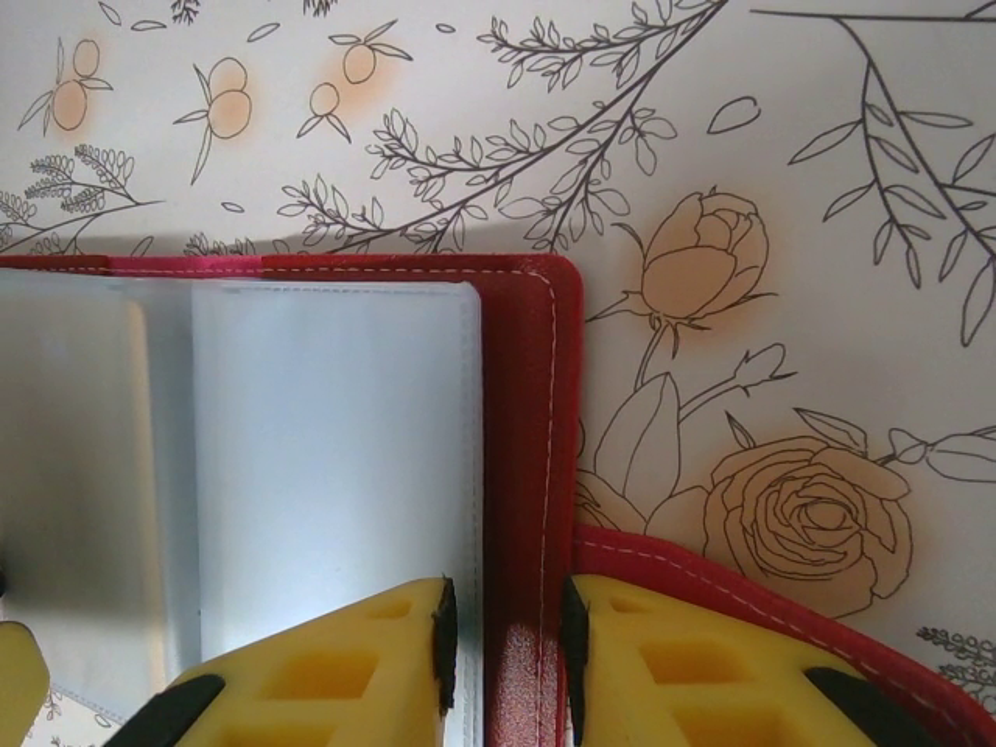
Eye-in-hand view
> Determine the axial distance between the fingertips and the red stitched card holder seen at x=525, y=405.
1.4 cm.
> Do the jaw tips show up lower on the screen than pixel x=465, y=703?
No.
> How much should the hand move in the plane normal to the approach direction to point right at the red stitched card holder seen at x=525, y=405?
Right: 0.2 cm, then up: 2.7 cm.
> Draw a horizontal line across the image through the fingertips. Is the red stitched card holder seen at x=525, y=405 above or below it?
Above.
